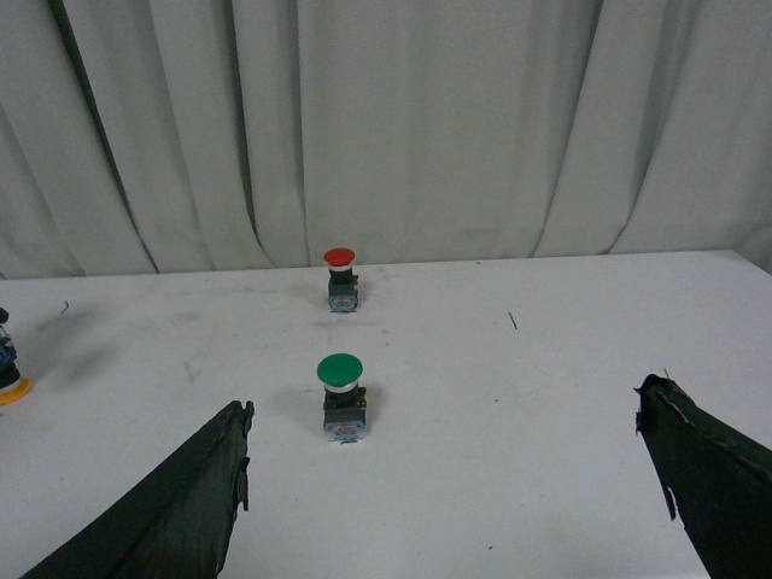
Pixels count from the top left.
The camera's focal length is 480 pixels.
Operator: Which way to the green button seen at (339, 370) from the tool tip, left or right?
Robot: left
Operator: How far ahead of your fingertips is the green button seen at (339, 370), counting only the way the gripper faces, in mm? Just the number.
Robot: 253
